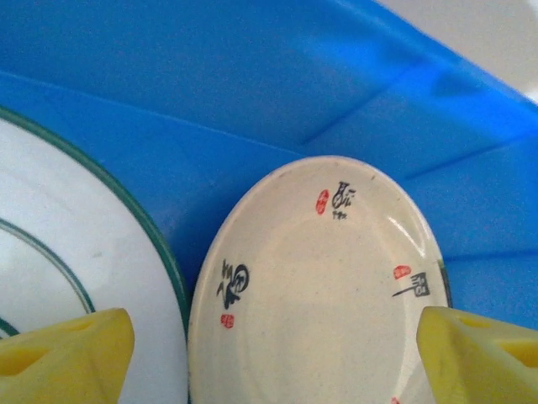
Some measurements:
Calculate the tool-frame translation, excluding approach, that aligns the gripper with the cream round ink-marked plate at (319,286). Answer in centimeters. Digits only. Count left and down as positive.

(-2.3, 3.7)

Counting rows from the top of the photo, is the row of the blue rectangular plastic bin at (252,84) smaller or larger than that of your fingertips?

smaller

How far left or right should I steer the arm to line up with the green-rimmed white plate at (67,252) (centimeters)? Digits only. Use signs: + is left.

6.8

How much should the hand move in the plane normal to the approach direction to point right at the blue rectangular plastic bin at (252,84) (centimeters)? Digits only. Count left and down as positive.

(0.9, -5.6)

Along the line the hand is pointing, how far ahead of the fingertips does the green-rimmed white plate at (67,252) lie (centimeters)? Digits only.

2.0

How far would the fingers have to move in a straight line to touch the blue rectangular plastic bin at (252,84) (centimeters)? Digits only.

9.5

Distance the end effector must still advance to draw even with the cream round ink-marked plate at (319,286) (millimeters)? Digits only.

61

